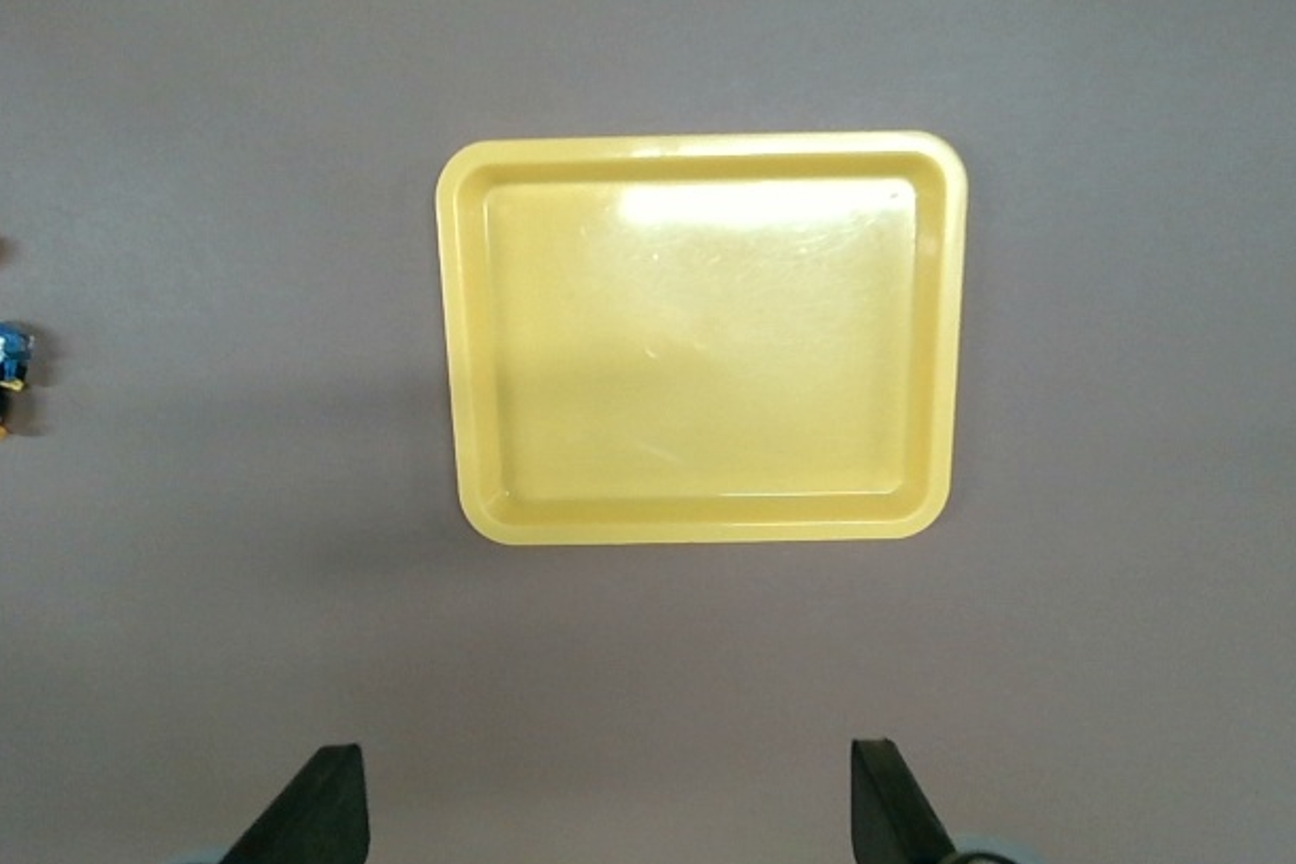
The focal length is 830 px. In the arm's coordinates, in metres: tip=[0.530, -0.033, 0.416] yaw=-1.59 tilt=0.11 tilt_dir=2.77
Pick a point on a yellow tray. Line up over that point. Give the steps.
Yellow tray: pixel (703, 520)
Going straight down, the gripper lands at: (666, 410)
Gap right in the picture ≈ 0.025 m
Gap up in the picture ≈ -0.074 m
Picture right, in the arm's axes = (cos(yaw), sin(yaw)) = (cos(-1.59), sin(-1.59)) = (-0.019, -1.000)
Picture up, in the arm's axes = (-sin(yaw), cos(yaw)) = (1.000, -0.019)
Move = gap right × picture right + gap up × picture up = 0.025 × (-0.019, -1.000) + (-0.074) × (1.000, -0.019) = (-0.074, -0.024) m
New position = tip + move = (0.530, -0.033) + (-0.074, -0.024) = (0.456, -0.057) m
Length of the move = √((-0.074)² + (-0.024)²) = 0.078 m
Lined up to begin with (within 0.02 m)? 0.078 ≥ 0.02, so no
